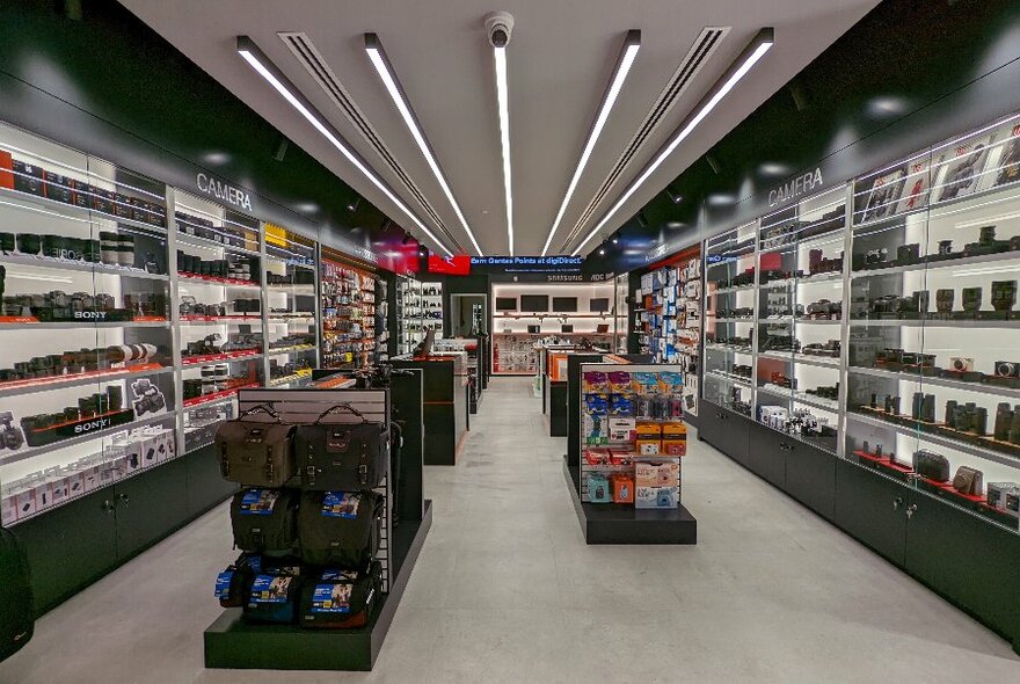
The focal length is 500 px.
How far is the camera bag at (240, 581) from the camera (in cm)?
247.7
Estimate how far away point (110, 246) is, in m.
3.69
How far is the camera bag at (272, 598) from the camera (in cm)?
245.5
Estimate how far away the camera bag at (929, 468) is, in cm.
331.4
